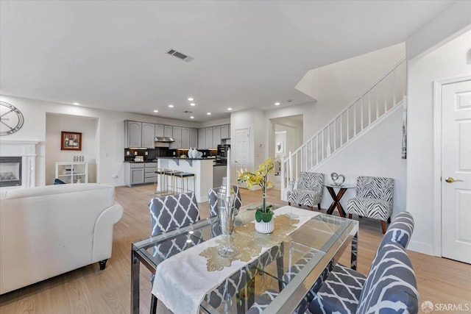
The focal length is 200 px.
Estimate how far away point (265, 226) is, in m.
1.360
